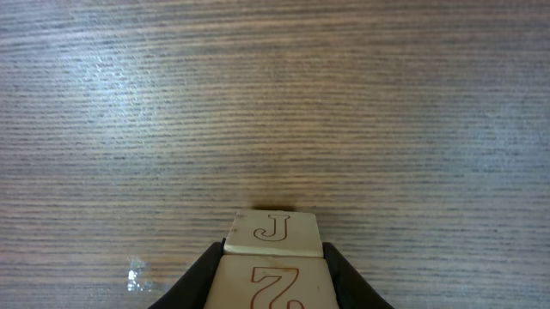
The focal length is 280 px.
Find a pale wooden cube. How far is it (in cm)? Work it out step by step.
Position in the image: (260, 282)
Edges: (213, 281), (331, 281)
Apparent span = 331 − 213 = 118 px
True span ≈ 3.0 cm
Distance from the camera = focal length × true span ÷ apparent span = 280 × 3.0 ÷ 118 = 7.1 cm
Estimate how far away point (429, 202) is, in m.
0.117
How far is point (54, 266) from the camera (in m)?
0.129
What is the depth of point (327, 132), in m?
0.113
